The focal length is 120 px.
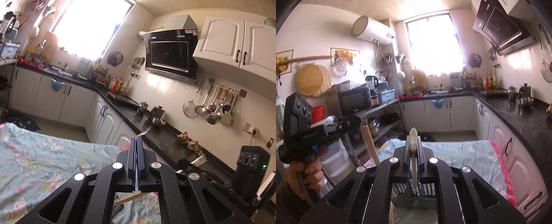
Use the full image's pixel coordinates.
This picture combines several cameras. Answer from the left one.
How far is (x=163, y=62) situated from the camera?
145.2 centimetres

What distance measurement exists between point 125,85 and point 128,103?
685 mm

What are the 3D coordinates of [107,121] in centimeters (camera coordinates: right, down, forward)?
(-31.4, 9.7, 123.4)

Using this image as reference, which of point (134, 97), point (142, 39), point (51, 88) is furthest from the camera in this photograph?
point (142, 39)

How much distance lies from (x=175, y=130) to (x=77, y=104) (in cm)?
131.9

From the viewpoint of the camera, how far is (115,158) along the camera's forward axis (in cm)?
66.1

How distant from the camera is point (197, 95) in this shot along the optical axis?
1.14 m

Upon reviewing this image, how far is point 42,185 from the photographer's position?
0.853 feet

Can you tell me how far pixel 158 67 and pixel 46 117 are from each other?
1697 mm

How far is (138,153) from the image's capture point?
0.09 meters

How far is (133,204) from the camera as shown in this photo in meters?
0.40

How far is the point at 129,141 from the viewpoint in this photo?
2.954 feet

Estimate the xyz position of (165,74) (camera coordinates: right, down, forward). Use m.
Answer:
(0.352, -0.469, 1.462)

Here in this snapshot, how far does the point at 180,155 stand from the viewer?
68.7 cm

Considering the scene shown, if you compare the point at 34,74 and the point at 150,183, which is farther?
the point at 34,74

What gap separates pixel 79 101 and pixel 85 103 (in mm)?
92

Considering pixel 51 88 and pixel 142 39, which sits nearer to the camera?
pixel 51 88
